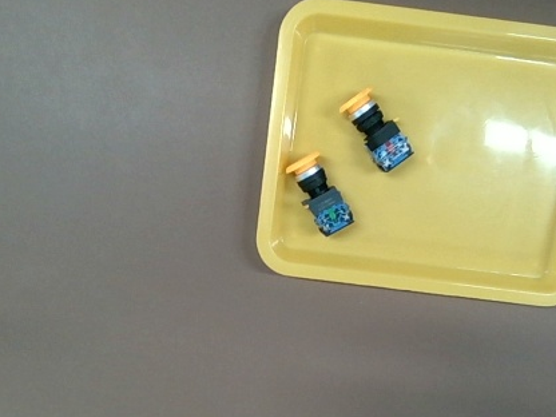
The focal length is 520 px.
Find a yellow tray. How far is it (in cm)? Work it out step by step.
Pixel: (507, 107)
Edge pixels: (424, 291), (458, 15)
Span in the image = sqrt((458 - 424)**2 + (291 - 15)**2) = 278 px
Real span ~ 26.6 cm
Distance = focal length * real span / span in the image = 520 * 26.6 / 278 = 49.8 cm
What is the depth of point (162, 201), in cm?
53.9
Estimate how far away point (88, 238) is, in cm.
54.7
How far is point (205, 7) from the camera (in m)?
0.507
